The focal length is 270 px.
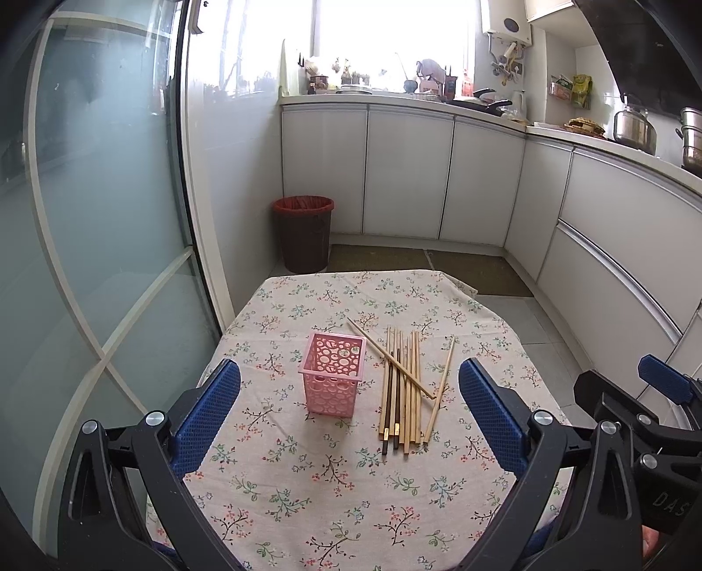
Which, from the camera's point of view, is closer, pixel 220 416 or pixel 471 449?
pixel 220 416

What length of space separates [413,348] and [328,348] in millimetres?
180

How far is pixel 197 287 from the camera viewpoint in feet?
1.441

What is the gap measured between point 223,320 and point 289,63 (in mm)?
1222

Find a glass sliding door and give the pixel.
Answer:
(96, 219)

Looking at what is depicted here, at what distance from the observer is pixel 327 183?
48.22 inches

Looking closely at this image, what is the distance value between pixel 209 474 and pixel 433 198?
133.0 cm

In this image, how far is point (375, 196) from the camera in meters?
1.250

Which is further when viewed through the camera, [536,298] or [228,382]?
[536,298]

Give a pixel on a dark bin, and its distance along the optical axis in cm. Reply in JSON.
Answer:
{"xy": [304, 233], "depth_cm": 108.0}

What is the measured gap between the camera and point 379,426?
0.348 meters

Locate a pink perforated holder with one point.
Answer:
(331, 374)

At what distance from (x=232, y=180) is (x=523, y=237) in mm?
1290

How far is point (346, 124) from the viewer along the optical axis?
106.0cm

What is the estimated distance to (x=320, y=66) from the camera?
4.276 feet

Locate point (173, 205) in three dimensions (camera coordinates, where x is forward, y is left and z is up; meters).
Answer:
(0.350, 0.282, 0.130)

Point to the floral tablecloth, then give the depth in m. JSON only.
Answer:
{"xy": [307, 483], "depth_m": 0.274}

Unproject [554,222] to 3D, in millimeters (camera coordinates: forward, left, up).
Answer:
(875, -850, 273)

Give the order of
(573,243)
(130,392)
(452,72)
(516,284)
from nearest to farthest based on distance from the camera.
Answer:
(130,392)
(573,243)
(516,284)
(452,72)

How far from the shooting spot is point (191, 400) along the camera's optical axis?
0.248ft

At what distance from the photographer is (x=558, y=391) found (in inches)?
25.40
